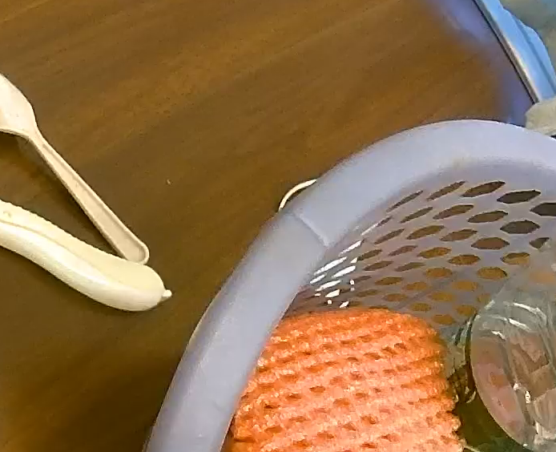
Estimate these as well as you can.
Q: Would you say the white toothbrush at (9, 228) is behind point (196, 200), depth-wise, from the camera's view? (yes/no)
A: No
